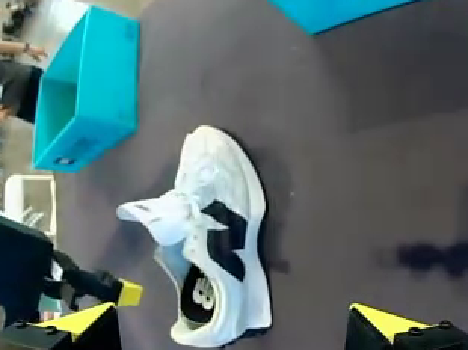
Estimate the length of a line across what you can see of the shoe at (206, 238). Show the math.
True span ≈ 14.7 cm
Opposite edges: (157, 261), (265, 213)
Apparent span = √((265 − 157)² + (261 − 213)²) = 118 px
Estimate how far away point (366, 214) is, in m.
0.319
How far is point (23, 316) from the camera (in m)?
0.207
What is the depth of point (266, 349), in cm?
39.3
